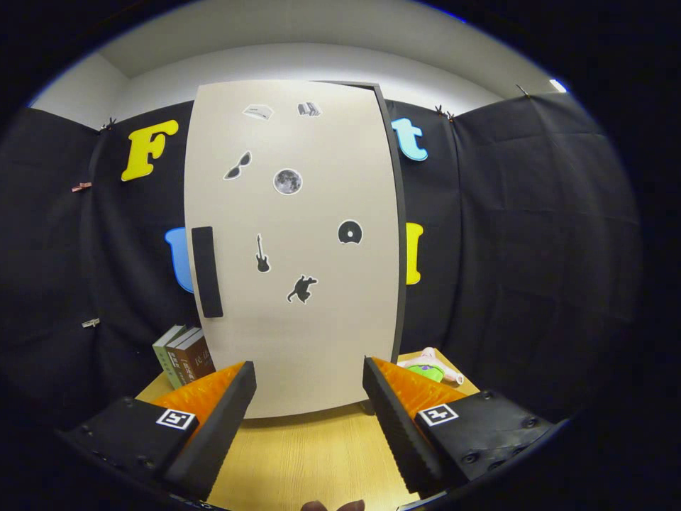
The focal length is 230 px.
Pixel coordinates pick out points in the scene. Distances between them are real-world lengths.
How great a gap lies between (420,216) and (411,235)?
123 mm

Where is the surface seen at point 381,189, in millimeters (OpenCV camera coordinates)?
(71, -128, 375)

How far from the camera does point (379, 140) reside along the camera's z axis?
37.2 cm

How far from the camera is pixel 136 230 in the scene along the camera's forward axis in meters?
0.619

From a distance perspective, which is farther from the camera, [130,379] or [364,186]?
[130,379]

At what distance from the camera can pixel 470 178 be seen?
1070mm

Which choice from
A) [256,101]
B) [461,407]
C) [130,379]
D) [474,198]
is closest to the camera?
[461,407]

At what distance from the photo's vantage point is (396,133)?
1.000 metres

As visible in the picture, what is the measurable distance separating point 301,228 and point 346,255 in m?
0.085

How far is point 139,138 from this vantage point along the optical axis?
0.550 metres

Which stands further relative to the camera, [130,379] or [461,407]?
[130,379]

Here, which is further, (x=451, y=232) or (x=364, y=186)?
(x=451, y=232)

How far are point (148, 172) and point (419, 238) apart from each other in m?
1.255

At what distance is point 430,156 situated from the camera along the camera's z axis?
1080 mm

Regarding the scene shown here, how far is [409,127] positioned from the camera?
102.2 cm

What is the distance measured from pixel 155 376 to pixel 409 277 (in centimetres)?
138.5

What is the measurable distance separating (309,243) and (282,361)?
0.735 ft

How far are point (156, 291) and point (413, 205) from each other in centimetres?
121.5

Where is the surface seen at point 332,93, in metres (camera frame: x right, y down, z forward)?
(0.000, -0.346, 0.331)

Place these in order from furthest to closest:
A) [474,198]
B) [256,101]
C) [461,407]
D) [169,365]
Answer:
[474,198]
[169,365]
[256,101]
[461,407]

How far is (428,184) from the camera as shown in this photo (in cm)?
109.7

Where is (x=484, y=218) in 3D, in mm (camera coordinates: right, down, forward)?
(753, -224, 1025)

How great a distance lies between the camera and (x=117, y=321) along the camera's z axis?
57.9 centimetres
